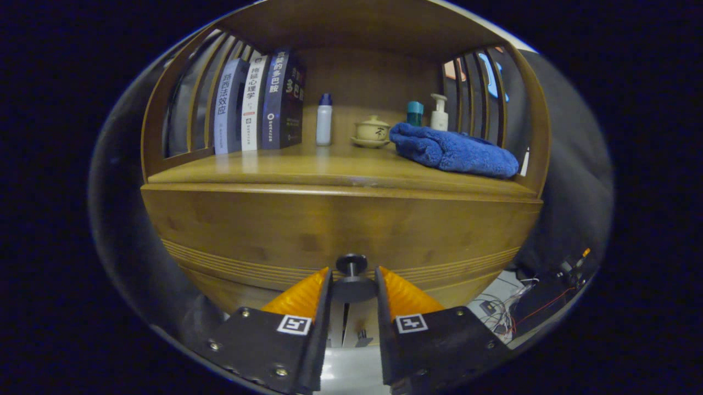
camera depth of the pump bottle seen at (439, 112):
14 inches
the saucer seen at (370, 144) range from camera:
14 inches
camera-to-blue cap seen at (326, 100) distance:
13 inches
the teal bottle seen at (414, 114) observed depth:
14 inches
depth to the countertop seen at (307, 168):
6 inches
